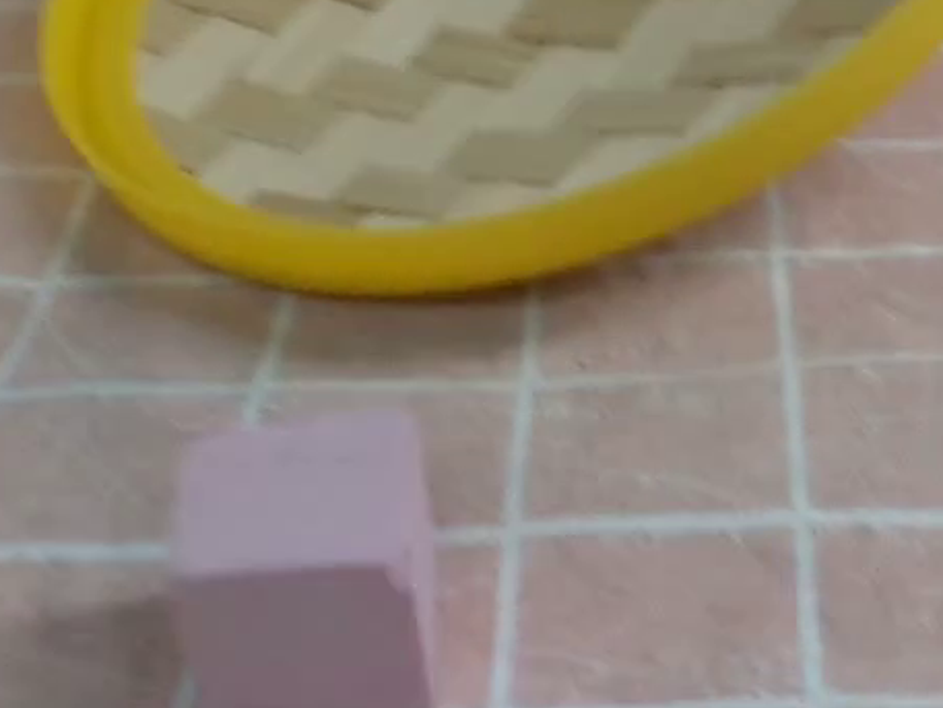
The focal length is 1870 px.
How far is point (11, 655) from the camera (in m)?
0.292
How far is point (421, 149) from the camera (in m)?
0.379
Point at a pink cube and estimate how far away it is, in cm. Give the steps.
Pixel: (306, 568)
Edges: (176, 574), (430, 566)
Size in pixels = sqrt((430 - 176)**2 + (574 - 566)**2) = 254 px
Real size ~ 3.4 cm
Distance = focal length * real size / size in pixels = 1870 * 3.4 / 254 = 25.0 cm
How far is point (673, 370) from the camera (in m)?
0.336
